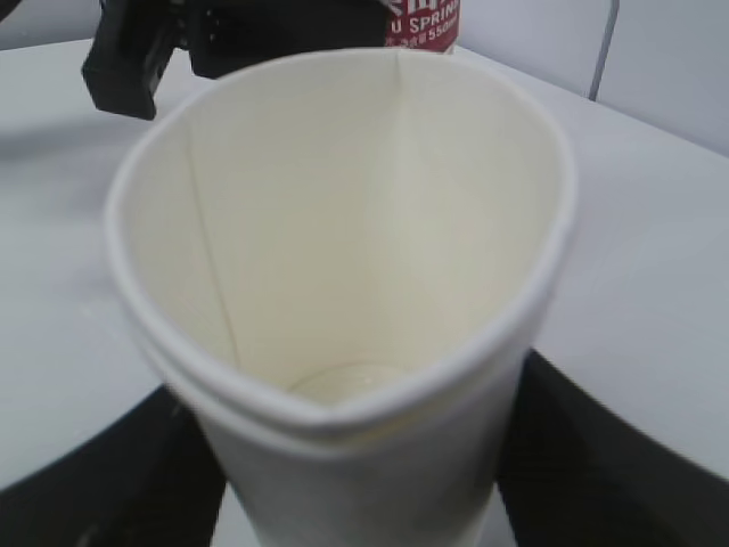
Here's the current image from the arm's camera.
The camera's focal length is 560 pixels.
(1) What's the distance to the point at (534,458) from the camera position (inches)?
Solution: Approximately 3.7 in.
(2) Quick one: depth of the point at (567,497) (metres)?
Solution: The camera is 0.080 m from the point at (567,497).
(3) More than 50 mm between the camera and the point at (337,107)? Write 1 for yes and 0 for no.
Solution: 1
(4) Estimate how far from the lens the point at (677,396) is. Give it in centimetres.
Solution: 21.0 cm or so.
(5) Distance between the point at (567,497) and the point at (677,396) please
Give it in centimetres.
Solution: Just about 15.8 cm.
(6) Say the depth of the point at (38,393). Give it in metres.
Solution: Close to 0.219 m.
